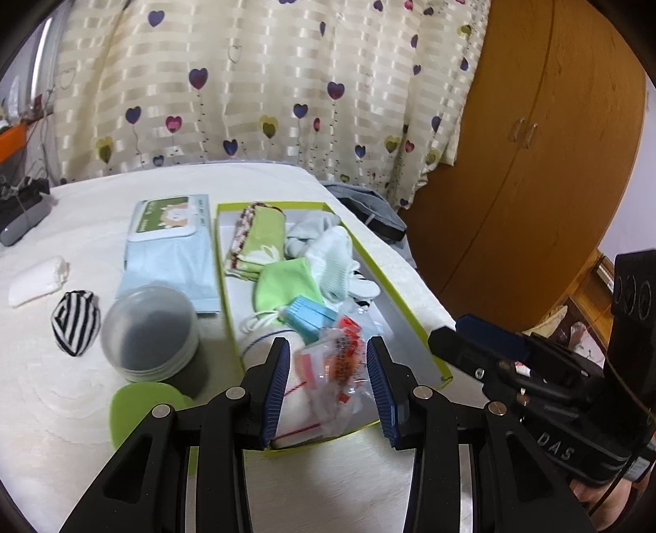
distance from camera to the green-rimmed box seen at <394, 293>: 23.9 centimeters
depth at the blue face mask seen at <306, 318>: 18.2 centimeters
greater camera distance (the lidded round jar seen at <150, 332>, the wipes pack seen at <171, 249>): The wipes pack
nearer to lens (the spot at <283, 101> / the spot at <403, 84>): The spot at <283, 101>
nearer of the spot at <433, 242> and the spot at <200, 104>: The spot at <200, 104>
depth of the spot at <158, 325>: 12.7 centimeters
